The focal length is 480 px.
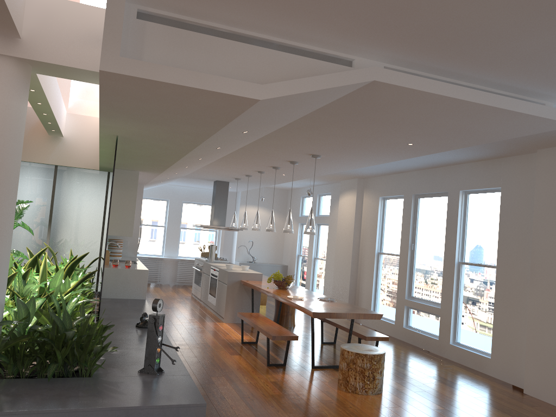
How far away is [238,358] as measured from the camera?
5.71 meters

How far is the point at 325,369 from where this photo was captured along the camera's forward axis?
5.56 m

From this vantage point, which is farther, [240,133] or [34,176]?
[34,176]

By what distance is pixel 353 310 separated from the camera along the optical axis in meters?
5.58

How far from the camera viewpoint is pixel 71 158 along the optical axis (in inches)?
292

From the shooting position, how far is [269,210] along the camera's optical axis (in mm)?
12725

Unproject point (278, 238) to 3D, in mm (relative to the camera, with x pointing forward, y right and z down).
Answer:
(12796, 7, 786)

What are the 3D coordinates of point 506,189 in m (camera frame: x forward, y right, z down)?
(5.96, 2.83, -0.24)

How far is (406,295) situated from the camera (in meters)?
7.67

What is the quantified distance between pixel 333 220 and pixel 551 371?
18.8 ft

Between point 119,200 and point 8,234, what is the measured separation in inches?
147

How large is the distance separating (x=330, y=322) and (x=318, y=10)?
484cm

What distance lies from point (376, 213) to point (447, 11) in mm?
6425

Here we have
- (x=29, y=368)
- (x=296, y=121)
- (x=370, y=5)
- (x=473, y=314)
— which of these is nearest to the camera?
(x=370, y=5)

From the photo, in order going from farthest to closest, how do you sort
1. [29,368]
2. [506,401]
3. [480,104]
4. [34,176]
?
1. [34,176]
2. [506,401]
3. [29,368]
4. [480,104]

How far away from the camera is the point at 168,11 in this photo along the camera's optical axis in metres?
2.72

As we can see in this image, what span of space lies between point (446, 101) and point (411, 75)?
391 millimetres

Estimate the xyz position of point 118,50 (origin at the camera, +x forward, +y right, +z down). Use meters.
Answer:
(2.51, -0.83, -0.82)

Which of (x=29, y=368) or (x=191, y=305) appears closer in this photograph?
(x=29, y=368)

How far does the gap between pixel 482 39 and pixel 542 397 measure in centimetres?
410

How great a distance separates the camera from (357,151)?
5517 millimetres

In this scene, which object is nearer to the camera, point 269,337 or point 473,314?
point 269,337

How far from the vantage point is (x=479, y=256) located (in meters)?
6.43
